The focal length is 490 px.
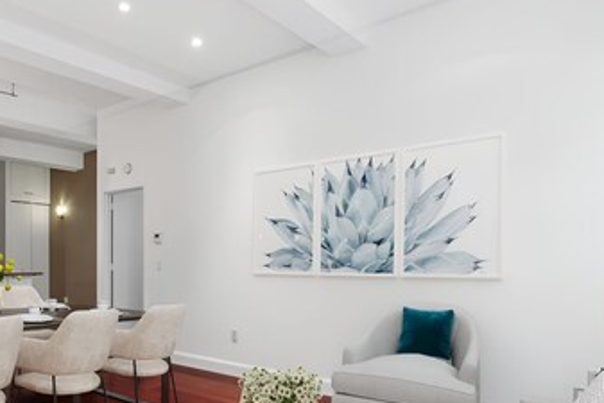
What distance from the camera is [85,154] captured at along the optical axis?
7.89 metres

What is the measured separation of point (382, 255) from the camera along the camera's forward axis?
4.23 metres

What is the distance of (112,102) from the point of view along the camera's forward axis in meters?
6.38

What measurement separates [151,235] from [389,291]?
319 cm

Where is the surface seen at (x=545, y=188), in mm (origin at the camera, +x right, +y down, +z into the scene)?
(1677, -51, 3670)

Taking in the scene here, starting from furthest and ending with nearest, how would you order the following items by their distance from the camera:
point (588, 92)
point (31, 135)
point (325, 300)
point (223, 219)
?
point (31, 135)
point (223, 219)
point (325, 300)
point (588, 92)

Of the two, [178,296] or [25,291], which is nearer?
[25,291]

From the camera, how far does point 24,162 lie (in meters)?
7.40

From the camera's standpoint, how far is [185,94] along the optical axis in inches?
228

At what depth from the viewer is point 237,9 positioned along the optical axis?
13.9ft

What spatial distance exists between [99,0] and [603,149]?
3807 mm

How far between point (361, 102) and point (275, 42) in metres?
1.03

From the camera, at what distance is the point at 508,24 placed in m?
3.98

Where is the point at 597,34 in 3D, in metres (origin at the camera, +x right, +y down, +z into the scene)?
(1.92, -1.05, 3.66)

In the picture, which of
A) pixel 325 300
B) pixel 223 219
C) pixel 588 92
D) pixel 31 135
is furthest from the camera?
pixel 31 135

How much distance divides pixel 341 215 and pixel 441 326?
139 cm

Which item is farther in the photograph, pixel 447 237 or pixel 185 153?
pixel 185 153

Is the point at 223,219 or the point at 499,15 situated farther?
the point at 223,219

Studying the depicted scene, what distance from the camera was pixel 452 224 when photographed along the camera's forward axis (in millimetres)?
3949

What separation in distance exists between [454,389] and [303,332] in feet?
6.52

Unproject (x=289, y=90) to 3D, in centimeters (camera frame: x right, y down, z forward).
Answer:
(-16, -106, 504)

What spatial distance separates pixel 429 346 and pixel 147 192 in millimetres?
3992

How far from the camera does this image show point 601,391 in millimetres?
2104
